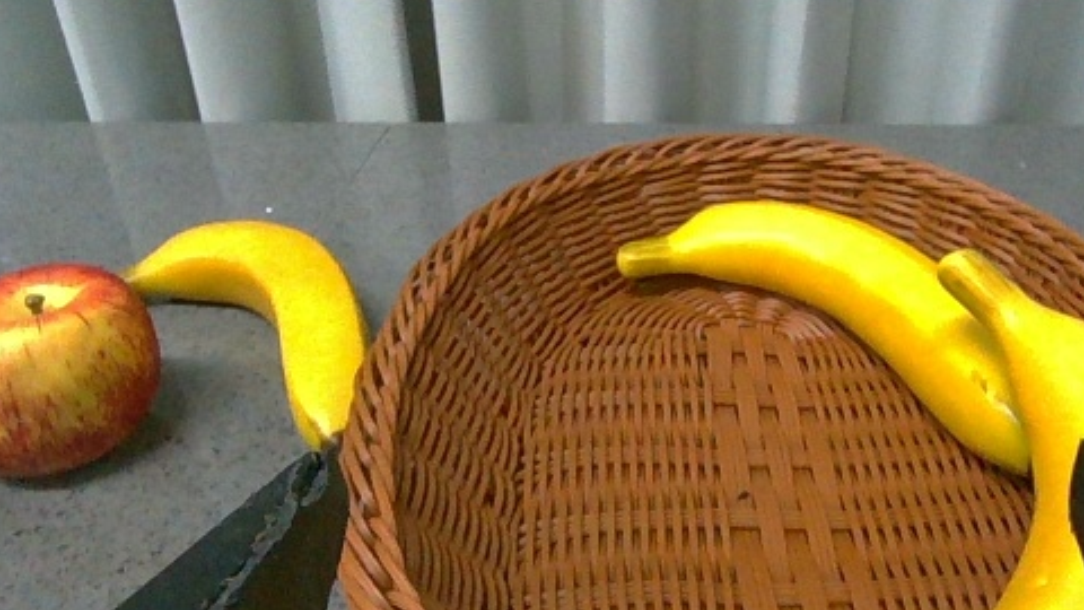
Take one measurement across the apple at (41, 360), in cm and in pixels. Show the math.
Physical size ≈ 7.5 cm
Edges: (9, 274), (80, 464)
Apparent size = √((80 - 9)² + (464 - 274)²) = 203 px
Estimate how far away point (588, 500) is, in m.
0.30
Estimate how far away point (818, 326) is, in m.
0.38
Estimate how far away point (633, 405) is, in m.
0.34
